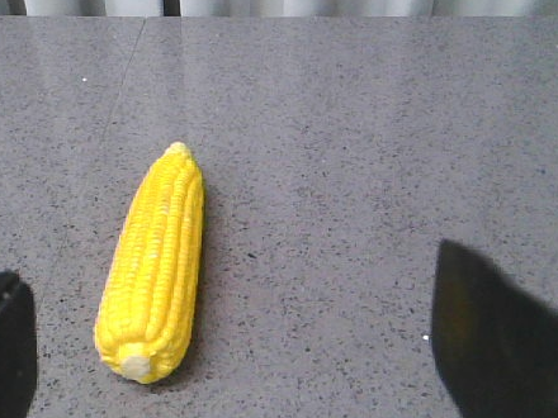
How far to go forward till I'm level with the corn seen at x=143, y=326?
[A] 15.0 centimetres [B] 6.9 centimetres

A

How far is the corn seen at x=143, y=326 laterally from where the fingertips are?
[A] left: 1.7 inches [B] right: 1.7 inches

A

